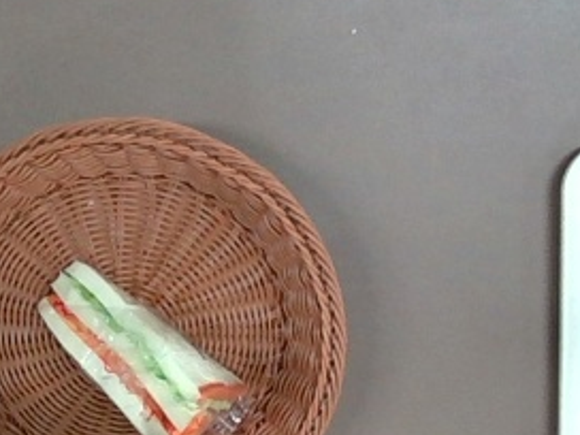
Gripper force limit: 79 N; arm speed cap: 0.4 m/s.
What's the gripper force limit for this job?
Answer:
79 N
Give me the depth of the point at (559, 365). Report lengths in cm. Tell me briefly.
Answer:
The point at (559, 365) sits about 61.7 centimeters away.
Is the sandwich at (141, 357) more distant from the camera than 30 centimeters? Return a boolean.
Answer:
true
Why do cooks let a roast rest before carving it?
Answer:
Resting helps the meat hold on to its juices when it's cut.
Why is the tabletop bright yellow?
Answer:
The tabletop isn't bright yellow; it's grey.
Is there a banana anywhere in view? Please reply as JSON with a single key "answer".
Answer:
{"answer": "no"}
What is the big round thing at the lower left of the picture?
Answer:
A woven wicker basket
